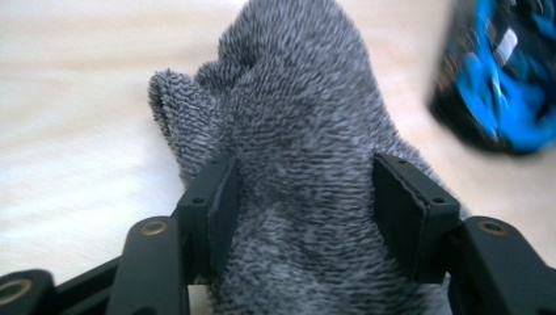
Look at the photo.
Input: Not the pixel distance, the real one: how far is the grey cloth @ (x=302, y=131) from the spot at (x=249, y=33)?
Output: 4.2 centimeters
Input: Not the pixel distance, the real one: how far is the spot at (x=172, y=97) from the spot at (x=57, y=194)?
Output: 6.1 centimeters
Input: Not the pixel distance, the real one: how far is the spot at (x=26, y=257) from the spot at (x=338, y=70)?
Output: 12.9 centimeters
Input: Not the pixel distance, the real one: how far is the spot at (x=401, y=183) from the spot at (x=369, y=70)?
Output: 5.5 centimeters
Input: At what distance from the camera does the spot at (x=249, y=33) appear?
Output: 10.4 centimeters
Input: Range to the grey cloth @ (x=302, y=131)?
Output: 9.7 centimeters
